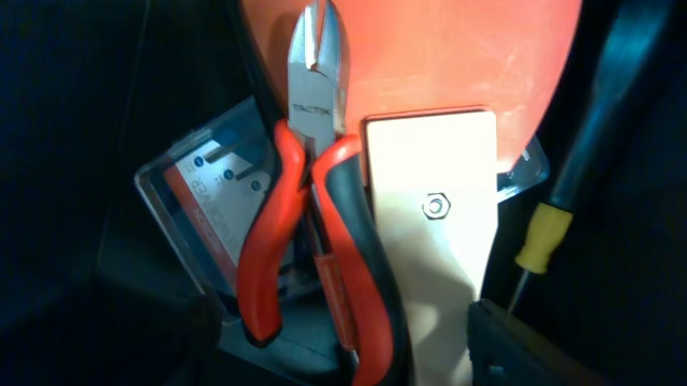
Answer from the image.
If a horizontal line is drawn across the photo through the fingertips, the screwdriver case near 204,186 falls above it.
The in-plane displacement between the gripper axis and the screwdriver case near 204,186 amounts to 2.2 inches left and 0.5 inches up.
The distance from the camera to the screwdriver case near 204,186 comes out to 5.5 inches.
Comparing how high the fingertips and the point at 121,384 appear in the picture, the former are higher.
